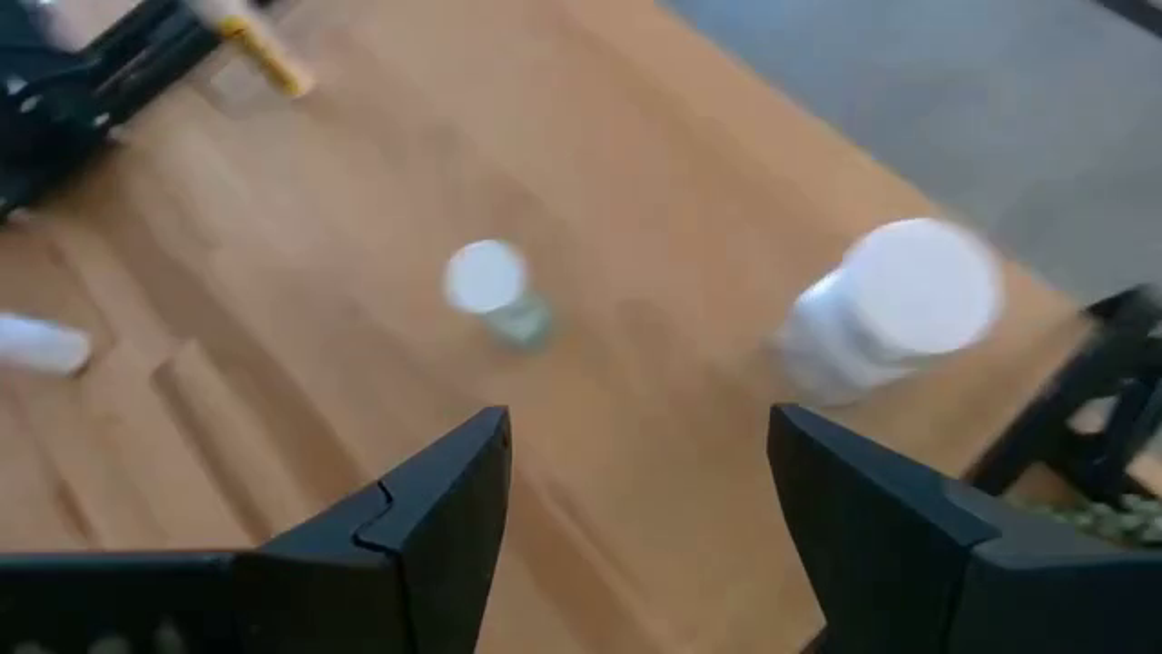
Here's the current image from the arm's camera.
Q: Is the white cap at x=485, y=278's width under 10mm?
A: no
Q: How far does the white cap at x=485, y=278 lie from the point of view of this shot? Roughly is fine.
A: Approximately 200mm.
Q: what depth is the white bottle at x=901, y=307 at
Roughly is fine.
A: 158mm or so.
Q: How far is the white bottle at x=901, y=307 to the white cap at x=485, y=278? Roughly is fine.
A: Just about 128mm.
